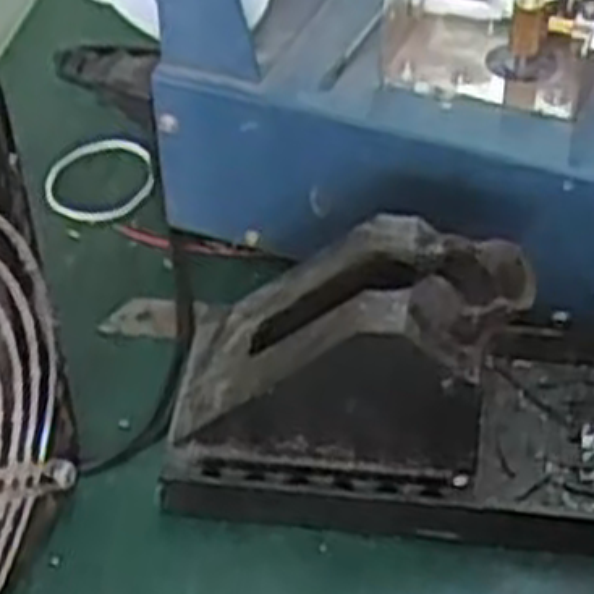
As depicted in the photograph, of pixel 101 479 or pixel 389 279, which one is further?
pixel 101 479

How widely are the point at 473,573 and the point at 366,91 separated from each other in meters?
0.153

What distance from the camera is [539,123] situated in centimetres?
39.8

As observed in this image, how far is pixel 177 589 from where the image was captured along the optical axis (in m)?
0.358

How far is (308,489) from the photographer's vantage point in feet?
1.190

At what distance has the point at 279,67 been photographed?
0.421 metres

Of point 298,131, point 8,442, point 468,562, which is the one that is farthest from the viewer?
point 298,131

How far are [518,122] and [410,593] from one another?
0.480 ft

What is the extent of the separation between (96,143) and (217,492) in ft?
0.624

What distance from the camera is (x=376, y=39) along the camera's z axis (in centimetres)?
41.8

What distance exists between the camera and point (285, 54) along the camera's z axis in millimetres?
427

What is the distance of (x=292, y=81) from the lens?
415 mm

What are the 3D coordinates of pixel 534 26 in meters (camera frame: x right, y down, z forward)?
(0.074, -0.084, 0.409)

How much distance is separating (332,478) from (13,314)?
10.7 centimetres

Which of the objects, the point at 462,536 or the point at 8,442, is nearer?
the point at 8,442

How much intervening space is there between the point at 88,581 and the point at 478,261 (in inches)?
5.56

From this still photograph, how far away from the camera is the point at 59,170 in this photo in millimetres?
500

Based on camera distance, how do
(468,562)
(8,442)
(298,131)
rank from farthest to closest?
(298,131)
(468,562)
(8,442)

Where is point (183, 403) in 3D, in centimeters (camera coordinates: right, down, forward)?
(-3.4, 3.2, 38.8)

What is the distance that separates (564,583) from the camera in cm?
36.2

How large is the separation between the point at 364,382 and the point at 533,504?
0.067 m

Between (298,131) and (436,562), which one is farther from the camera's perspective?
(298,131)

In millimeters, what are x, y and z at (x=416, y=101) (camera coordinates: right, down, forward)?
(37, -61, 406)
